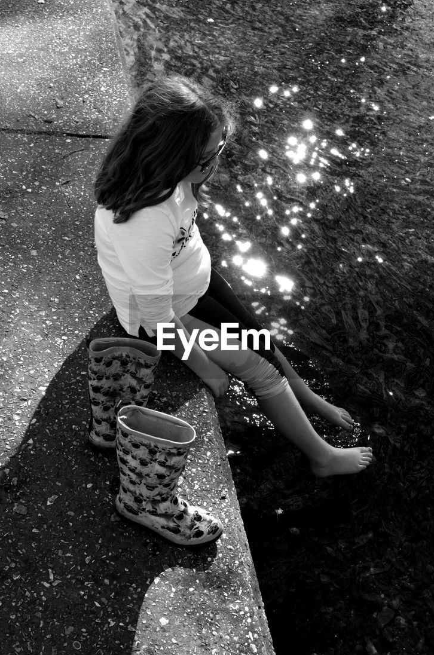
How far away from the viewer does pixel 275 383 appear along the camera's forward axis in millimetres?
2500

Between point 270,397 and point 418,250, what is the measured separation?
1.49 metres

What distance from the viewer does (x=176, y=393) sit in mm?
2457

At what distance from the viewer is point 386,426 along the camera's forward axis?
2803mm

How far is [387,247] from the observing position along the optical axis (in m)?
3.48

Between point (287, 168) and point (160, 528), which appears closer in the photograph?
point (160, 528)

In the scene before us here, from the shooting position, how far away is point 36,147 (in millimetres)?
3383

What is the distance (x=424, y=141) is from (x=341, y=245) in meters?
1.23

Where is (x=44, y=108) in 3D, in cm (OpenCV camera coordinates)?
(-99, -125, 366)

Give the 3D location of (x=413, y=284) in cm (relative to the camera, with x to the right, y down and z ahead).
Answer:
(102, -22, 333)

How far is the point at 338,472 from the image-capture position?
102 inches

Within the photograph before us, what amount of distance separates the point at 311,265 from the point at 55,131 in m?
1.59

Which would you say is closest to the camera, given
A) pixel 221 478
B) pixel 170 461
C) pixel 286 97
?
pixel 170 461

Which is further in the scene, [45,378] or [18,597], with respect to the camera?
[45,378]

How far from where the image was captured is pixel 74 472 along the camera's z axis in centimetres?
211

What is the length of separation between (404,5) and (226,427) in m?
4.45

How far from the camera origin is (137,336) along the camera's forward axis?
2430mm

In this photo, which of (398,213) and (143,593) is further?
(398,213)

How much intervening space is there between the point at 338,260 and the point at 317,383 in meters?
0.79

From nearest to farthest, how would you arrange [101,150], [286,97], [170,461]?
1. [170,461]
2. [101,150]
3. [286,97]

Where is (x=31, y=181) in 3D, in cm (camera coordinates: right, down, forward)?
(-93, -73, 318)

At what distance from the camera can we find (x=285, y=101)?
4.30m

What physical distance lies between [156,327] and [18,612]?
1008 millimetres
